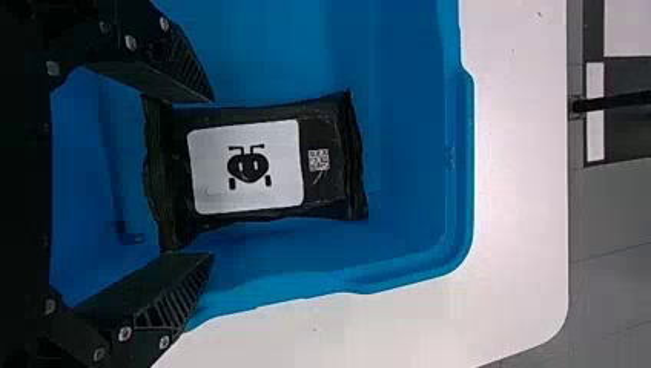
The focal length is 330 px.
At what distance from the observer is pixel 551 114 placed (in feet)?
1.03

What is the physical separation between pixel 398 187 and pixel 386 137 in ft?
0.12

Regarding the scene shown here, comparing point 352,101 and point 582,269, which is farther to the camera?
point 582,269

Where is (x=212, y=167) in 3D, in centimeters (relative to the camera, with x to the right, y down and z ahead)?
(-6.9, -0.9, 19.6)

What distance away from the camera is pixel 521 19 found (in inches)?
11.57

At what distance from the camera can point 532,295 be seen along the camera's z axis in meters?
0.32

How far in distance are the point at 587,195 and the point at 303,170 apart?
1657mm

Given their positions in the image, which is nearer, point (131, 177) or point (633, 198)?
point (131, 177)

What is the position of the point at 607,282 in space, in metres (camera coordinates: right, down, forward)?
(1.270, 0.461, 1.514)

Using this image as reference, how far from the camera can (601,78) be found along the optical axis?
1396mm

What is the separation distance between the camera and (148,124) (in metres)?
0.18

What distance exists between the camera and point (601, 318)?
152.1cm

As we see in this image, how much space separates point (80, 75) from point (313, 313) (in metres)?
0.22

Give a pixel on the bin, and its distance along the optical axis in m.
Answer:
(415, 253), 0.200 m

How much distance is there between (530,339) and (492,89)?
0.804ft

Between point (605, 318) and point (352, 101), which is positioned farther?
point (605, 318)

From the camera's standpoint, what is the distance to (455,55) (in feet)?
0.64

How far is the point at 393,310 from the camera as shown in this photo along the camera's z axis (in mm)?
275
